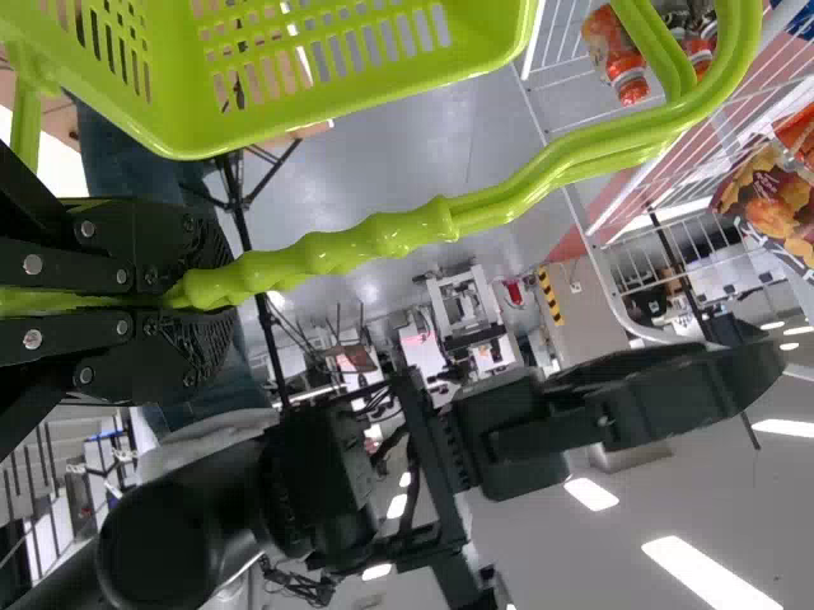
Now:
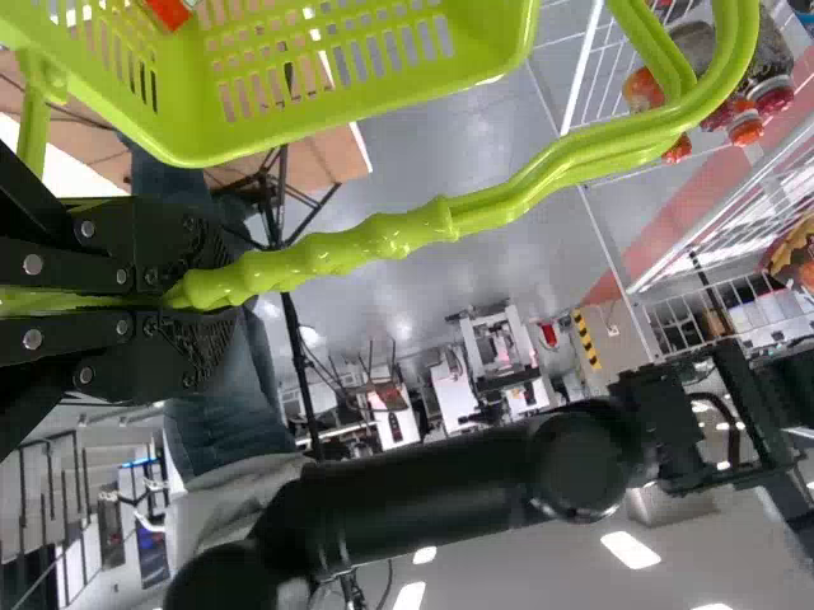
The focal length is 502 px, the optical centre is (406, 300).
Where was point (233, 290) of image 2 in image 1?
moved
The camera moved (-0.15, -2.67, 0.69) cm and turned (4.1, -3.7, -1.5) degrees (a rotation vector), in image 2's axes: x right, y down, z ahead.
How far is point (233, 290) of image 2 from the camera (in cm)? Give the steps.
Same point in image 1: it moved, so can't triangulate
Depth by eye ~ 18.0 cm
